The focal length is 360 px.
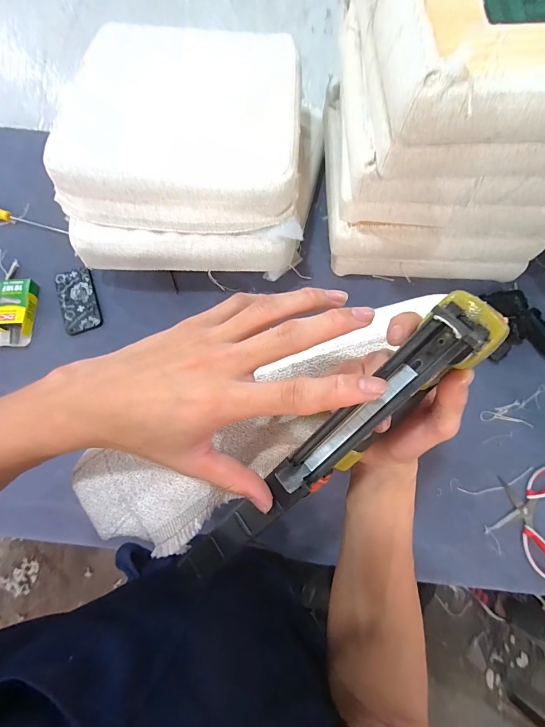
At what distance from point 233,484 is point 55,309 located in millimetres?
757

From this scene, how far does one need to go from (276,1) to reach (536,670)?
2.670m

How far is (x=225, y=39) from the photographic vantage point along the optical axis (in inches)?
31.30

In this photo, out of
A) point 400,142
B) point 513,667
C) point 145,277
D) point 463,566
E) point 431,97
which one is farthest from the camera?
point 513,667

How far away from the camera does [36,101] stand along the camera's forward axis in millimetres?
1221

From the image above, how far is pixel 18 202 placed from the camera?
3.013 feet

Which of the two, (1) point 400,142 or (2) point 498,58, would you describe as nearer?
(2) point 498,58

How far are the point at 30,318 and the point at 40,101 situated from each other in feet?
3.119

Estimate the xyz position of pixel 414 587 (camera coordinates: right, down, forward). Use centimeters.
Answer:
(13.6, 21.4, 33.9)

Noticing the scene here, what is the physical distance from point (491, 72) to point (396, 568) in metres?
0.546

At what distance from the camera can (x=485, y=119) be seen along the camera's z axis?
42.5 centimetres

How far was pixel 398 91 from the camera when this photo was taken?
1.407 ft

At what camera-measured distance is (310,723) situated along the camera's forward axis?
0.845 ft

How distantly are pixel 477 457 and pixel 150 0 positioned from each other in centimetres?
199.2

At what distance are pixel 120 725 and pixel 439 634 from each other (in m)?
1.519

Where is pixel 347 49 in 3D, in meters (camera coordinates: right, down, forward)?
(0.140, -0.586, 0.664)

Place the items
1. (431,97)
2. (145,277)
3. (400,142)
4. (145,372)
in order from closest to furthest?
1. (145,372)
2. (431,97)
3. (400,142)
4. (145,277)

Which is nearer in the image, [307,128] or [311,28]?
[307,128]

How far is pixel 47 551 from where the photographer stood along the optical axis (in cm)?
131.5

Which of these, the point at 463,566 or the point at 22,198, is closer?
the point at 463,566

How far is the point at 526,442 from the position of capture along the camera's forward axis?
0.749m

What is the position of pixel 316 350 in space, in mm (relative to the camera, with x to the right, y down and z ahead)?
(40, -12, 328)

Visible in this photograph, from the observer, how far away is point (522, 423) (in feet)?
2.493
